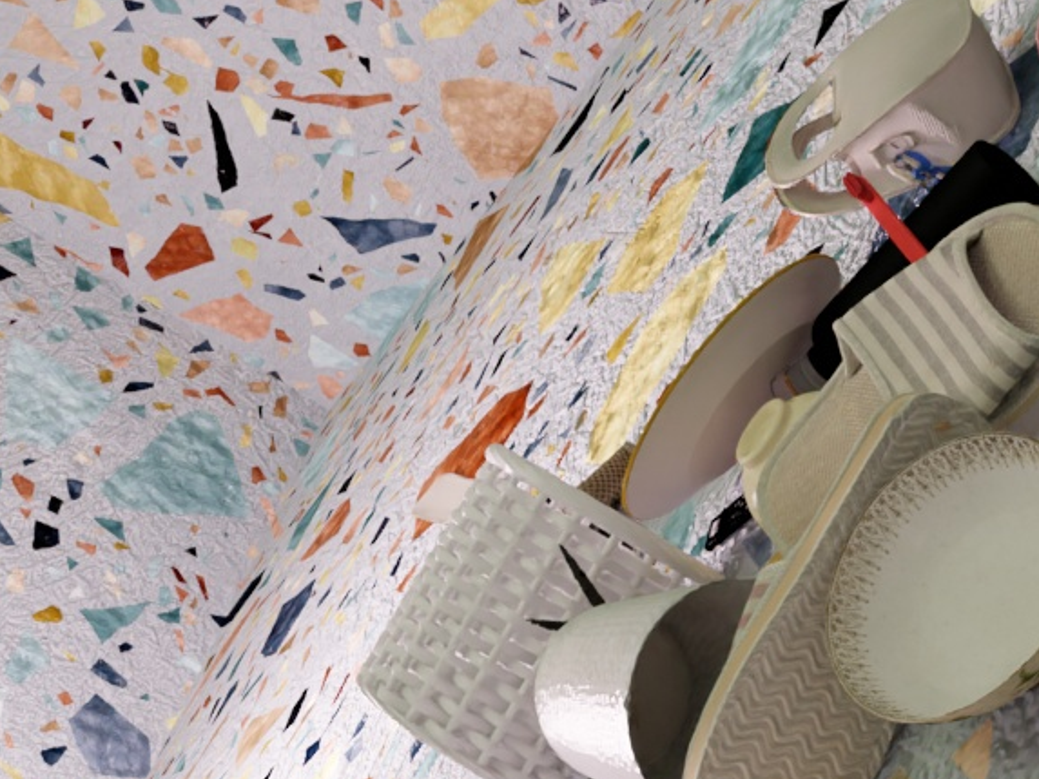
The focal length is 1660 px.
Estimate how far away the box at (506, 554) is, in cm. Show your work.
Opposite edges: (545, 468), (432, 691)
True size ~ 20.0 cm
Size in the image = sqrt((545 - 432)**2 + (691 - 468)**2) = 250 px
Depth = focal length * true size / size in the image = 1660 * 20.0 / 250 = 132.8 cm
